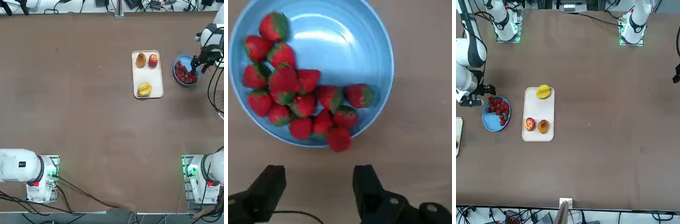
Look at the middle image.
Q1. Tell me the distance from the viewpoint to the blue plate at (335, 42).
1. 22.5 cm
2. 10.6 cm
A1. 1.

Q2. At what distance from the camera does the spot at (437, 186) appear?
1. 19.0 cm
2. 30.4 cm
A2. 2.

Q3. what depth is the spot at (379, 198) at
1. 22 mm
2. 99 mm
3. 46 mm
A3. 2.

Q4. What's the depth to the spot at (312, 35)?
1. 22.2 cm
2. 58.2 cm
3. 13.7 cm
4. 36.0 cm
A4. 1.

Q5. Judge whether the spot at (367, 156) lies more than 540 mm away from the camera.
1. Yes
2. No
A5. 2.

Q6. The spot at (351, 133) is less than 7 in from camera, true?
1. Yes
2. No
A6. 2.

